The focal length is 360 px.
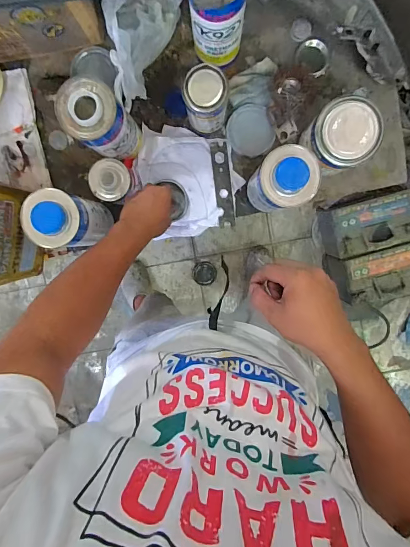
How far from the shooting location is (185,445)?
0.899 feet

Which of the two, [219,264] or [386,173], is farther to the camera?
[219,264]

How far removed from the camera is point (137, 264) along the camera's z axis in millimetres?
1421

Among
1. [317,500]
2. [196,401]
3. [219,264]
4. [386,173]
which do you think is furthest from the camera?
[219,264]

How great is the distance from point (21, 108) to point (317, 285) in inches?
25.14

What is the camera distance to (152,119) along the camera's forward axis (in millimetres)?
683

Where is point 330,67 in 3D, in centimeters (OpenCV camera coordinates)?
(23.0, -37.8, 65.6)

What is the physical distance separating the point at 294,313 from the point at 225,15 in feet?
1.381

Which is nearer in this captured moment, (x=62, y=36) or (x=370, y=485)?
(x=370, y=485)

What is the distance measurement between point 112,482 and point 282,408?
0.576 feet

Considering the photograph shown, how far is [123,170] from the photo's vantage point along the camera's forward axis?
2.041 feet

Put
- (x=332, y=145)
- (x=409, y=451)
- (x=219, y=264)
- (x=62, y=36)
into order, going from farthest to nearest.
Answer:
(x=219, y=264) → (x=62, y=36) → (x=332, y=145) → (x=409, y=451)

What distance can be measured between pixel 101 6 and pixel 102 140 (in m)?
0.272

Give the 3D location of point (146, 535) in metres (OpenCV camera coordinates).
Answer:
(-0.034, 0.153, 0.208)

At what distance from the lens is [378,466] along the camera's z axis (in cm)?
38.9

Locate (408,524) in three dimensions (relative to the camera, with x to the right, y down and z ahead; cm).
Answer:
(20.6, 25.4, 36.2)

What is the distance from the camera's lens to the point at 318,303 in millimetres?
384

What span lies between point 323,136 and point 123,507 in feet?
1.771

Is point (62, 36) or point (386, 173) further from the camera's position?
point (386, 173)

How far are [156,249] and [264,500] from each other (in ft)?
3.991

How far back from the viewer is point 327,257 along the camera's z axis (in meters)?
1.404

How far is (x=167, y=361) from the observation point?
401 millimetres

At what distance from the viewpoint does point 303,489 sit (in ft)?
0.889
